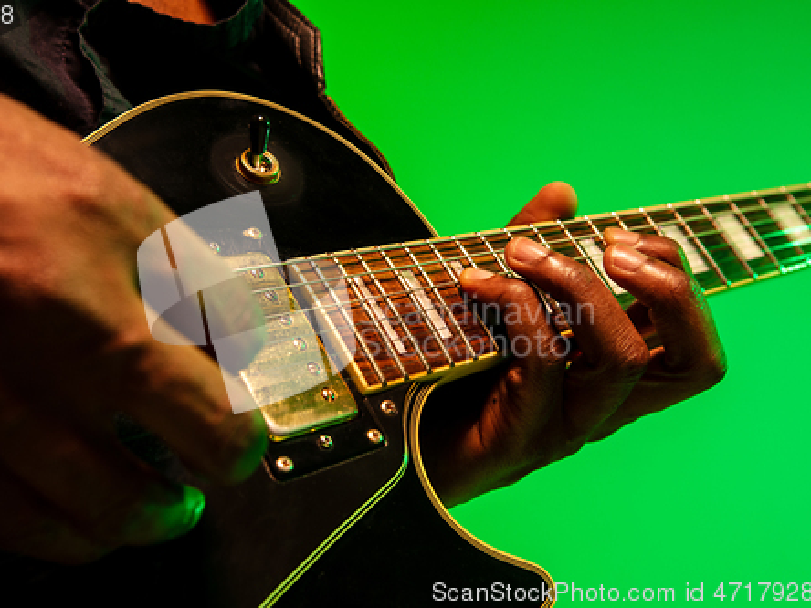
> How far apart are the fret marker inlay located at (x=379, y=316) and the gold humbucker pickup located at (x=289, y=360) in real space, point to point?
Straight line: 4.3 cm.
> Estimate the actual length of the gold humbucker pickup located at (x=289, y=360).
6.5 cm.
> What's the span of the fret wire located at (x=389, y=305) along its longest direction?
Around 5.4 cm, longest side.
